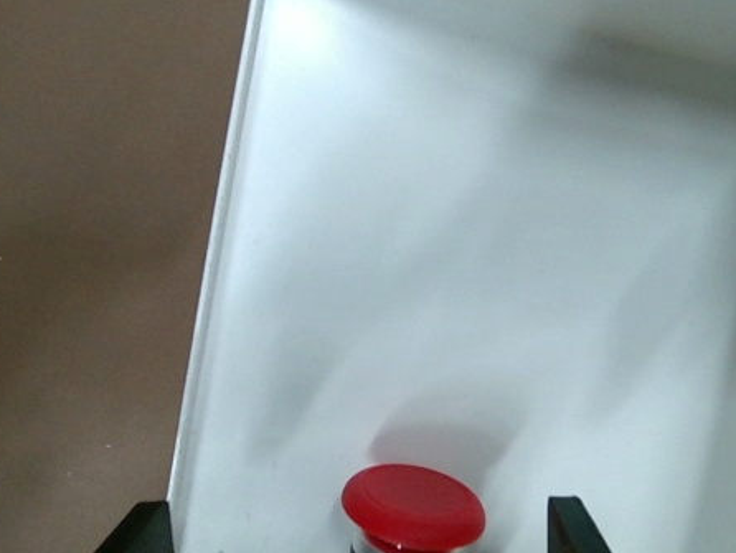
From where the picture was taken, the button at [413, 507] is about 16.9 cm away.
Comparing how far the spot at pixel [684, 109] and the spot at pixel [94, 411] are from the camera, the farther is the spot at pixel [94, 411].
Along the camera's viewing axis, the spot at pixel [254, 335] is 18.0 cm out.
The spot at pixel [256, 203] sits 17.5 cm from the camera.
